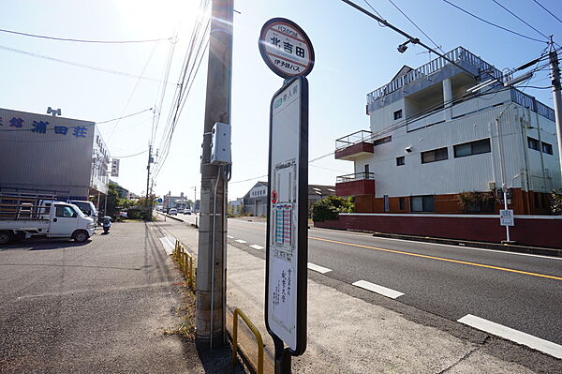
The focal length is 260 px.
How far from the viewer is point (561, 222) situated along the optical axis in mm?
9859

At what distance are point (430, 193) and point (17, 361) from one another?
750 inches

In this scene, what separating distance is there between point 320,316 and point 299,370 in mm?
1428

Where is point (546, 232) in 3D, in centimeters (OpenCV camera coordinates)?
(1020, 176, 1016)

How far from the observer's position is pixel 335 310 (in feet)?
14.0

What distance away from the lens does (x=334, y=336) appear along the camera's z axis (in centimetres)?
341

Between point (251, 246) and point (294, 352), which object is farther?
point (251, 246)

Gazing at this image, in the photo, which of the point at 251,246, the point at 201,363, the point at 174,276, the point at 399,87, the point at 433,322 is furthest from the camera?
the point at 399,87

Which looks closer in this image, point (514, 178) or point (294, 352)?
point (294, 352)

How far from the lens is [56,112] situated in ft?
80.0

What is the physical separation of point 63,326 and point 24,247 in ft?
32.3

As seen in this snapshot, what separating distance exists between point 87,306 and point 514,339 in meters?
6.17

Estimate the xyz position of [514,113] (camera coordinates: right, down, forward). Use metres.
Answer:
(12.17, -3.80, 13.78)

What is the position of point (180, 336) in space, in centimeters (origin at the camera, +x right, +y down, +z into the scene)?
(-126, 188, 332)

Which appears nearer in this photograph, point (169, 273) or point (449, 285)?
point (449, 285)

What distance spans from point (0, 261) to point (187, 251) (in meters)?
5.23

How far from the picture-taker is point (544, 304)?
4.33 meters

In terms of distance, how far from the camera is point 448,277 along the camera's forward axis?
19.4ft

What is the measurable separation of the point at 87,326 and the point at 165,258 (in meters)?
5.29

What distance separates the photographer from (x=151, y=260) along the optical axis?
27.5 ft

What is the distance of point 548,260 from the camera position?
27.3 feet

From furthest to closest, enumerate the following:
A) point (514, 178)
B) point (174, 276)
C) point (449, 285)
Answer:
point (514, 178), point (174, 276), point (449, 285)

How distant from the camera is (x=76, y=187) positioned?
875 inches
